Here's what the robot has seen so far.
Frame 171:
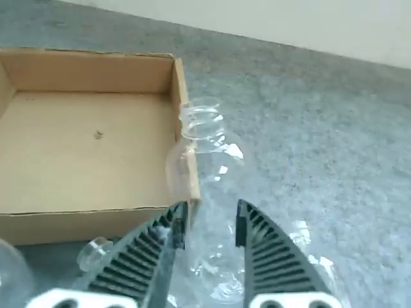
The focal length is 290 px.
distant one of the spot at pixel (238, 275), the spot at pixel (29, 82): The spot at pixel (29, 82).
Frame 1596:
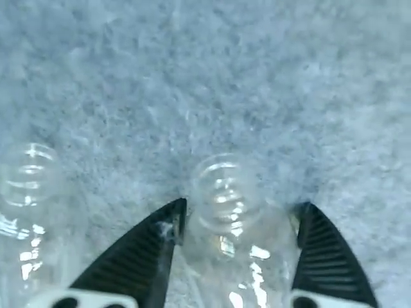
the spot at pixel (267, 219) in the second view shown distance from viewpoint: 0.12 meters.
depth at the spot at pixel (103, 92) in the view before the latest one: 0.27 meters.
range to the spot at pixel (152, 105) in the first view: 0.27 meters.
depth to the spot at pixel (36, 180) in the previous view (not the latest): 0.20 meters.
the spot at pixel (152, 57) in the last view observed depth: 0.10 meters.
